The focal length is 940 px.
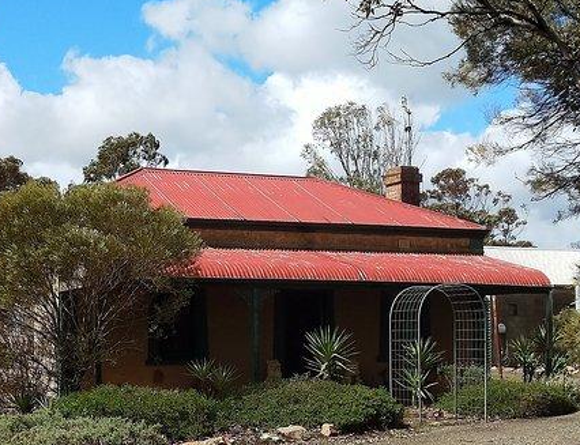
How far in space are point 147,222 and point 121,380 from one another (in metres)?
3.57

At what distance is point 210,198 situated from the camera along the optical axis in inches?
760

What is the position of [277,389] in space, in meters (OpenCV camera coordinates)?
(-0.20, 2.58, 14.32)

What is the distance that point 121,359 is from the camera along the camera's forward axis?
15.9 metres

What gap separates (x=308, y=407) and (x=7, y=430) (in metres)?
4.31

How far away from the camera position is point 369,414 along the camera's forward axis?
1354cm

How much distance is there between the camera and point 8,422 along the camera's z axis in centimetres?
1211

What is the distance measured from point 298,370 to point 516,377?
627cm

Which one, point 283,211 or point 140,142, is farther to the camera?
point 140,142

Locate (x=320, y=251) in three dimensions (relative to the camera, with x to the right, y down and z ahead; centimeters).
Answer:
(60, 57, 1874)

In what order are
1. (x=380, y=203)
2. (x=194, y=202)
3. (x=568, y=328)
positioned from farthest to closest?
(x=380, y=203)
(x=194, y=202)
(x=568, y=328)

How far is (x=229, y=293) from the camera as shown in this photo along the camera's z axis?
1724 cm

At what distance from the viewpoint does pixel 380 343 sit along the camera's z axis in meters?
18.7

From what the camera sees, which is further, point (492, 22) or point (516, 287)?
point (516, 287)

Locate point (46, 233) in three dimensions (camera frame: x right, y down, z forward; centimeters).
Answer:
(-345, 15, 1310)

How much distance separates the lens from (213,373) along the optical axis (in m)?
15.4

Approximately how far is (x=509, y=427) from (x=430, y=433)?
59.4 inches

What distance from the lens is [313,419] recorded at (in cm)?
1342

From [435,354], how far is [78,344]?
7.78 meters

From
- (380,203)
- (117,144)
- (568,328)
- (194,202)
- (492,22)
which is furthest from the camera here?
(117,144)

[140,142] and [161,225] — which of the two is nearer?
[161,225]

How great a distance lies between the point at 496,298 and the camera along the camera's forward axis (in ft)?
103

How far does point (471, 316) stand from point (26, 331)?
32.1 feet
